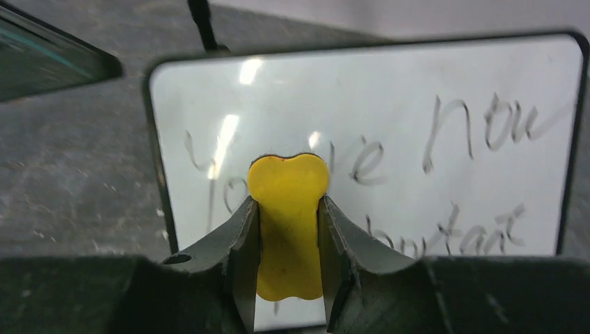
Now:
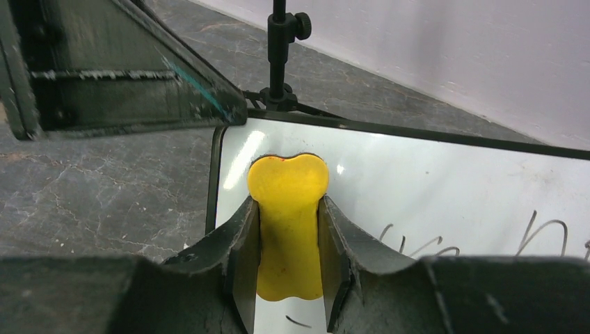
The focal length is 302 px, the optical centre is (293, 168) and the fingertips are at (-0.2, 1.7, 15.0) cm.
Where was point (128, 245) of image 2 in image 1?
[104, 222]
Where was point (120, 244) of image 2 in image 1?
[97, 223]
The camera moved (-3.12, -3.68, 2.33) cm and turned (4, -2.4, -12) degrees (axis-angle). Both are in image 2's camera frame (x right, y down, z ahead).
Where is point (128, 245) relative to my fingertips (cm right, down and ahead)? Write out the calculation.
Same point in image 1: (104, 222)
Lens distortion: small
With the camera's turn undone = (104, 222) rotated by (-4, 2.4, 12) degrees = (110, 203)
Disparity in y = 203 - 245 = -42 px
Pixels from centre = 203 - 168 = 35 px
Depth = (focal length · move down - pixels from centre · move ahead) / disparity = (302 · (-3.68) - 35 · 2.33) / (-42) = (-1111.36 - 81.55) / (-42) = -1192.91 / (-42) = 28.4 cm
Right of the camera ≈ -15.7 cm
Down from the camera ≈ 7.3 cm
From the fingertips = (right, down, depth) - fingertips = (-15.7, 7.3, 28.4) - (-0.2, 1.7, 15.0) = (-15.5, 5.6, 13.4) cm
Between the fingers? no
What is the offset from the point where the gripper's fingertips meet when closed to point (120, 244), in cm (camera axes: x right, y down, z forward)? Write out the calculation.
Same point in image 1: (97, 223)
Lens distortion: small
With the camera's turn undone = (97, 223) rotated by (-4, 2.4, 12) degrees = (103, 203)
Disparity in y = 203 - 244 = -41 px
Pixels from centre = 203 - 168 = 35 px
Depth = (focal length · move down - pixels from centre · move ahead) / disparity = (302 · (-3.68) - 35 · 2.33) / (-41) = (-1111.36 - 81.55) / (-41) = -1192.91 / (-41) = 29.1 cm
Right of the camera ≈ -16.9 cm
Down from the camera ≈ 7.4 cm
From the fingertips = (right, down, depth) - fingertips = (-16.9, 7.4, 29.1) - (-0.2, 1.7, 15.0) = (-16.7, 5.7, 14.1) cm
Between the fingers? no
